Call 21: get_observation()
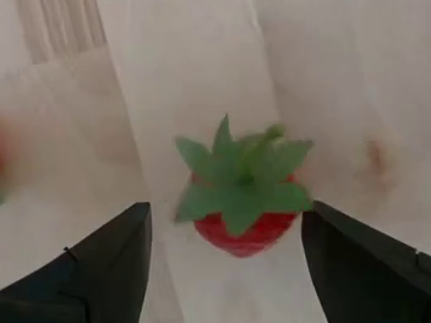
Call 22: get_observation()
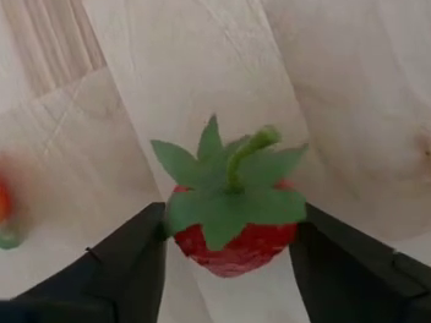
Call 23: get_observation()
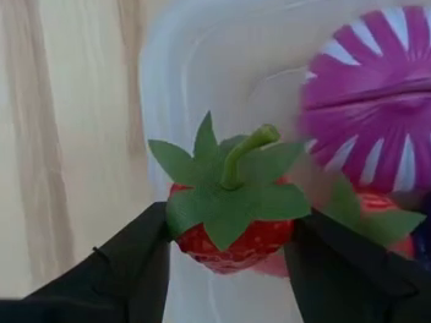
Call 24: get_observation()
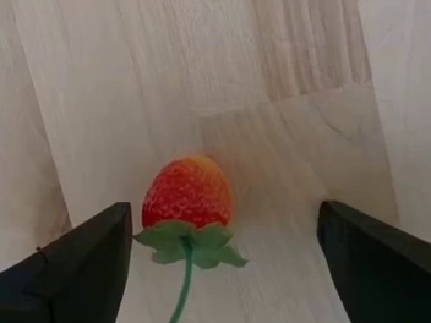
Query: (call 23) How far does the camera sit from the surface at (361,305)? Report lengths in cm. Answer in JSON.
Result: {"estimate_cm": 6.7}
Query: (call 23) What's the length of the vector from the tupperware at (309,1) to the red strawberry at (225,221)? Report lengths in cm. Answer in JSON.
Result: {"estimate_cm": 10.3}
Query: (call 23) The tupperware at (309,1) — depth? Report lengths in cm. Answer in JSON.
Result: {"estimate_cm": 15.0}
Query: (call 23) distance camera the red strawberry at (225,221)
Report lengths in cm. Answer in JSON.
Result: {"estimate_cm": 8.6}
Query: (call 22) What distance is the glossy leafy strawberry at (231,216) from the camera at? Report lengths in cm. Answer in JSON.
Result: {"estimate_cm": 8.7}
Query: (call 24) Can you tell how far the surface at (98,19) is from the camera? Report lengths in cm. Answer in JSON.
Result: {"estimate_cm": 10.8}
